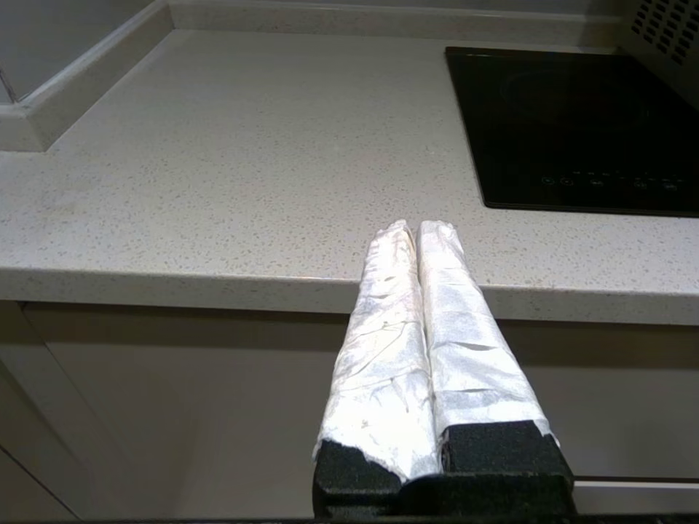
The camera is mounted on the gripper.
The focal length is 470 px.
(1) If you measured from the camera, would point (381, 212) or point (306, 92) be closer? Answer in a sentence.
Solution: Point (381, 212) is nearer the lens.
(2) How far does point (359, 151) lie from the point of view of this shot? Tell me briefly.
Solution: About 52.5 cm.
(3) i need the depth for point (432, 126)
Tell me briefly.
Solution: Around 56.7 cm.
